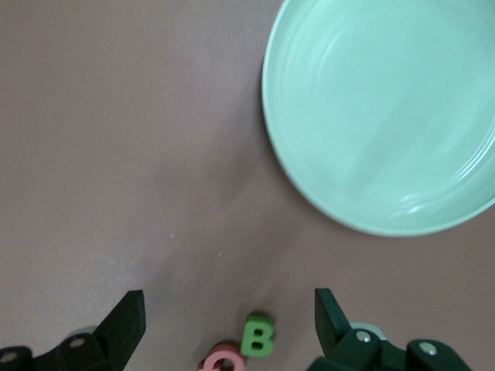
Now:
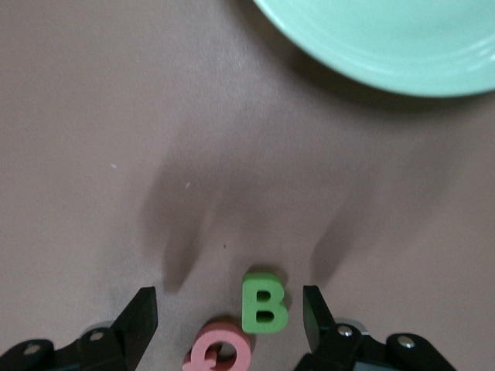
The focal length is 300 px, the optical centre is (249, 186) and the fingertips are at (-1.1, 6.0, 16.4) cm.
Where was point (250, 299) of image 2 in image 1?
[249, 333]
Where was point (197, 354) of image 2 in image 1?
[208, 364]
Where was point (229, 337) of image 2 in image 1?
[231, 356]
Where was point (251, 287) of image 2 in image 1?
[251, 326]
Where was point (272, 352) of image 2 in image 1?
[258, 369]
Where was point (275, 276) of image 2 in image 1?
[268, 320]
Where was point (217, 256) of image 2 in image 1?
[230, 301]
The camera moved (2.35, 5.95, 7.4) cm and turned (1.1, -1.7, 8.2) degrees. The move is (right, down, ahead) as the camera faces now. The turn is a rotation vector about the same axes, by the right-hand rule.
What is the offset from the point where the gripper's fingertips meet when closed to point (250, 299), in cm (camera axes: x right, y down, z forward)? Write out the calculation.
Same point in image 1: (249, 333)
Lens distortion: small
Without the rotation = (249, 333) rotated by (-1.1, 1.7, -8.2) degrees = (280, 338)
Parallax in y = 338 - 299 = 39 px
Pixels from centre = 338 - 186 = 152 px
Depth = (focal length * move down - pixels from centre * move ahead) / parallax = (300 * 5.95 - 152 * 7.4) / 39 = (1785 - 1124.8) / 39 = 660.2 / 39 = 16.9 cm
Right of the camera = (x - centre x) * depth / focal length = (250 - 249) * 16.9 / 300 = 0.1 cm
Down from the camera = (y - centre y) * depth / focal length = (299 - 186) * 16.9 / 300 = 6.4 cm
Offset = (right, down, depth) - fingertips = (0.1, 6.4, 16.9) - (-1.1, 6.0, 16.4) = (1.2, 0.4, 0.5) cm
Would closing now pinch that exact spot? yes
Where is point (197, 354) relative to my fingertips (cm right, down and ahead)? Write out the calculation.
Same point in image 1: (208, 364)
Lens distortion: small
Without the rotation = (208, 364) rotated by (-1.1, 1.7, -8.2) degrees = (243, 375)
Parallax in x = 243 - 197 = 46 px
Pixels from centre = 243 - 249 = -6 px
Depth = (focal length * move right - pixels from centre * move ahead) / parallax = (300 * 2.35 - (-6) * 7.4) / 46 = (705 - (-44.4)) / 46 = 749.4 / 46 = 16.3 cm
Right of the camera = (x - centre x) * depth / focal length = (197 - 249) * 16.3 / 300 = -2.8 cm
Down from the camera = (y - centre y) * depth / focal length = (354 - 186) * 16.3 / 300 = 9.1 cm
Offset = (right, down, depth) - fingertips = (-2.8, 9.1, 16.3) - (-1.1, 6.0, 16.4) = (-1.7, 3.1, -0.1) cm
Would closing now pinch that exact spot? no
